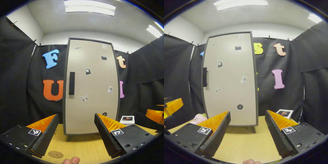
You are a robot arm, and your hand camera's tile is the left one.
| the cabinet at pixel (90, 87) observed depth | 451 millimeters |
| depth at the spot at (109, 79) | 482 millimeters |
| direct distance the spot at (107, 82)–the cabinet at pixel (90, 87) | 124 millimeters |
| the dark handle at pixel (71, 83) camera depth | 430 millimeters |
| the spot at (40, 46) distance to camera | 977 millimeters |
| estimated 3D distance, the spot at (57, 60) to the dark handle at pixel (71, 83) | 715 millimeters |
